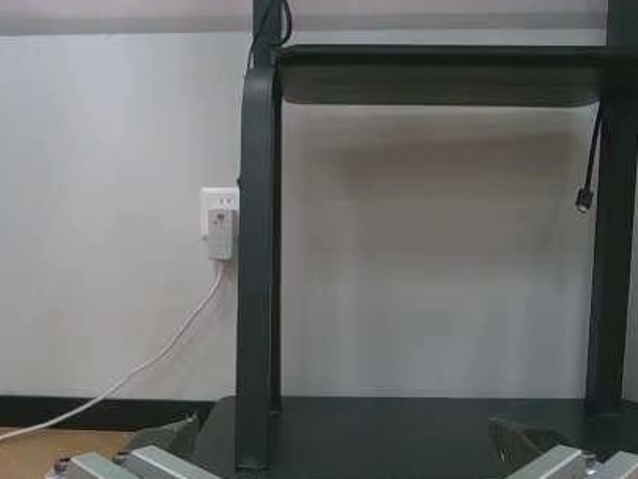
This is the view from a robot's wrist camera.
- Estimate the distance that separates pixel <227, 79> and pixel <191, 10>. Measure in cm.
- around 12.8 cm
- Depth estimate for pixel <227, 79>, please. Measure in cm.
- around 105.8 cm
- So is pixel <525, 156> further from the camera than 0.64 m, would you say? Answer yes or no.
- yes
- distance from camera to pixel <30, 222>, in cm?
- around 108.7 cm
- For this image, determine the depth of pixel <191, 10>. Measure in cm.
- around 105.5 cm
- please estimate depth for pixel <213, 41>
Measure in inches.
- around 41.6 in
